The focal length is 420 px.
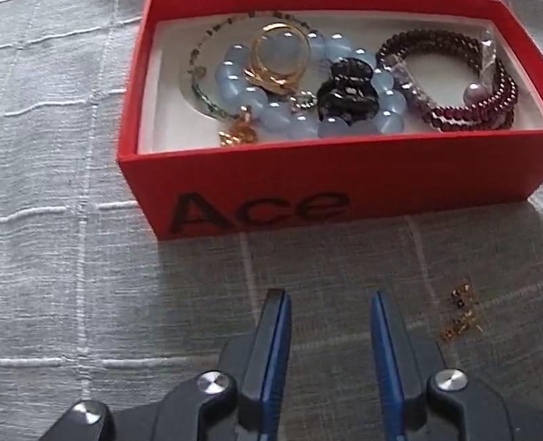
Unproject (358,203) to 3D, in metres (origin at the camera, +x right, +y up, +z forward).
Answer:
(0.034, 0.007, 0.160)

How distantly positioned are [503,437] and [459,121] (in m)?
0.128

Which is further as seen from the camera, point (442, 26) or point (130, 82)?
point (442, 26)

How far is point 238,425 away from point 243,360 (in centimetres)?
1.8

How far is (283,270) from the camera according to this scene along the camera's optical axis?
16.3 cm

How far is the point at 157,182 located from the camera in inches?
5.22

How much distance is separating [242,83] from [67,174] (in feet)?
0.325

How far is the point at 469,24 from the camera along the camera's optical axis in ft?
0.582

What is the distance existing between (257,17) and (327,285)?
0.392 feet

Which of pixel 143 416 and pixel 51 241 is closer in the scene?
pixel 143 416

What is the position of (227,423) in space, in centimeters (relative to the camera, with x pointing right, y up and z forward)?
(-1.0, -4.0, 7.6)

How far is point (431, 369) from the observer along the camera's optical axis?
0.082m

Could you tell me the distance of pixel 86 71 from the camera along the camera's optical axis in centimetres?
22.0

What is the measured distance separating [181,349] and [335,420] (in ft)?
0.204

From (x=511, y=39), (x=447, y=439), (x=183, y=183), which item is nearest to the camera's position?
(x=447, y=439)

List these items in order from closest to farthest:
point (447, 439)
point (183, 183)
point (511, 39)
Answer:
point (447, 439) → point (183, 183) → point (511, 39)

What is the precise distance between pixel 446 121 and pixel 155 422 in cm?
14.5

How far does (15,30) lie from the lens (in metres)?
0.244

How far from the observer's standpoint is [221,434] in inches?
2.88

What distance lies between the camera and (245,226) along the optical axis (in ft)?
0.547

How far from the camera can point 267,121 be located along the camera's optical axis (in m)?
0.146

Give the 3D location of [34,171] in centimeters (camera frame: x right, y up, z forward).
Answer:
(-12.1, 2.3, 18.7)

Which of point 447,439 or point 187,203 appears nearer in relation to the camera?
point 447,439
